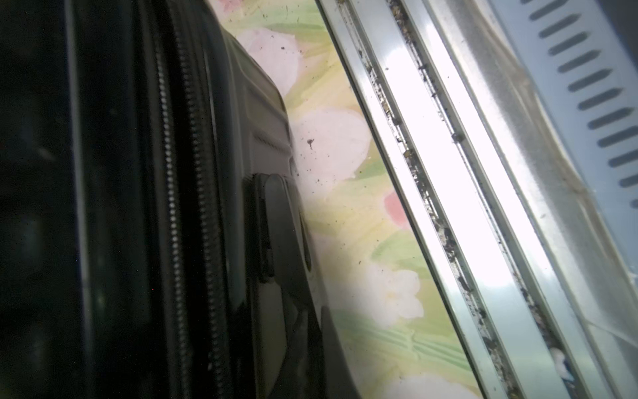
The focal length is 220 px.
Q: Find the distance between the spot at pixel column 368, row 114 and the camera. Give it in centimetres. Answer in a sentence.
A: In camera coordinates, the spot at pixel column 368, row 114 has a depth of 16.3 centimetres.
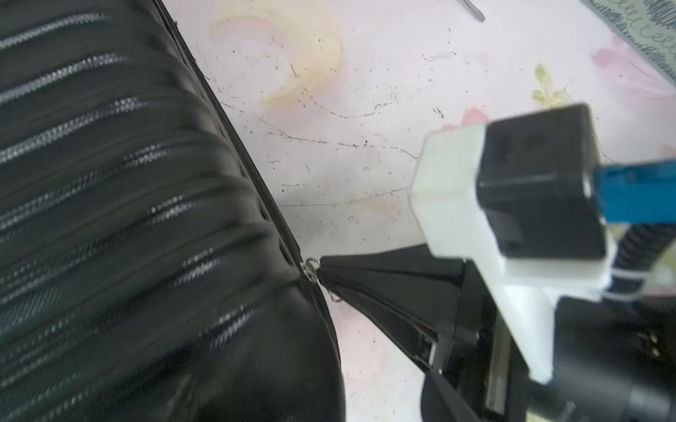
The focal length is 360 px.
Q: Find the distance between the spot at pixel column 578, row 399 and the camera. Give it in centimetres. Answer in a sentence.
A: In camera coordinates, the spot at pixel column 578, row 399 has a depth of 14.6 centimetres.
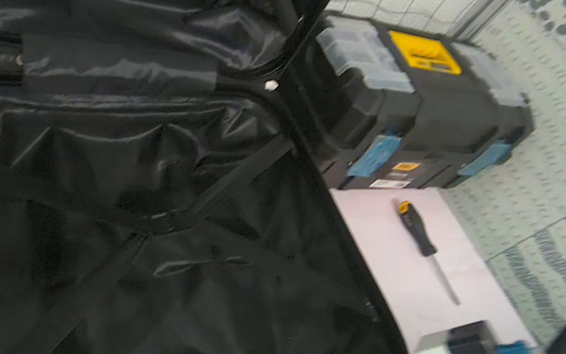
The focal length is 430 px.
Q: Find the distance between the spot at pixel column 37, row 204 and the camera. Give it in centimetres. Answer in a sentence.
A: In camera coordinates, the spot at pixel column 37, row 204 has a depth of 37.5 centimetres.
